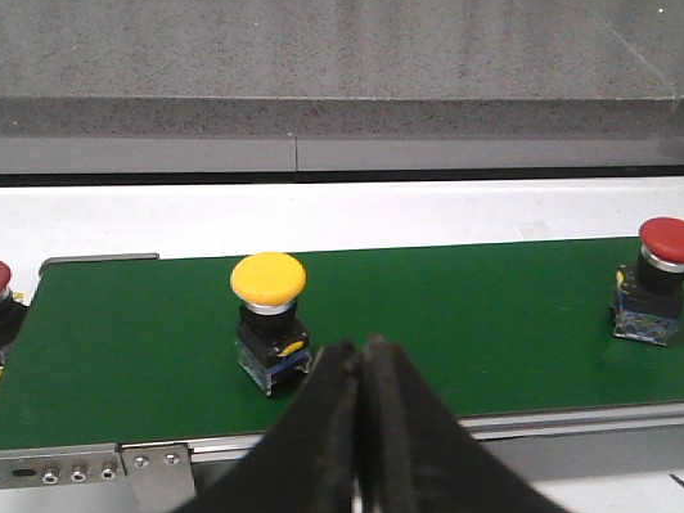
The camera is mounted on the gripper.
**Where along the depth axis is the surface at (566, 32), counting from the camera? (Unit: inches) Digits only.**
28.6

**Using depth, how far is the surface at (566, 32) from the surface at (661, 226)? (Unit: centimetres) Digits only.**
43.9

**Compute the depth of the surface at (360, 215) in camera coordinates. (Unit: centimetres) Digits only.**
60.1

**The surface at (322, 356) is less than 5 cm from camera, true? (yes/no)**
No

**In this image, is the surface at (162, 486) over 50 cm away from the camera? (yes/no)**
No

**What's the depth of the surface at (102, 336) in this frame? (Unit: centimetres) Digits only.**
38.9

